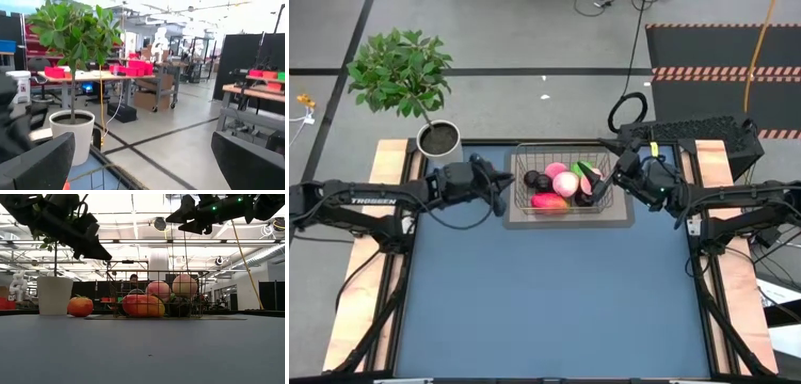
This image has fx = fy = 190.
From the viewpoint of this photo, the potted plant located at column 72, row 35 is 431 mm away.
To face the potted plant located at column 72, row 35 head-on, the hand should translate 131 mm to the left and 55 mm up.
